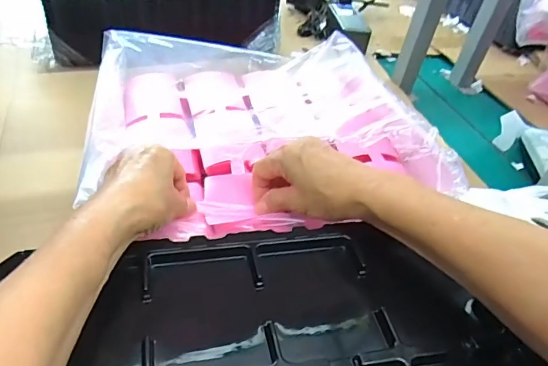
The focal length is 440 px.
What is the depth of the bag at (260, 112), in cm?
49.3
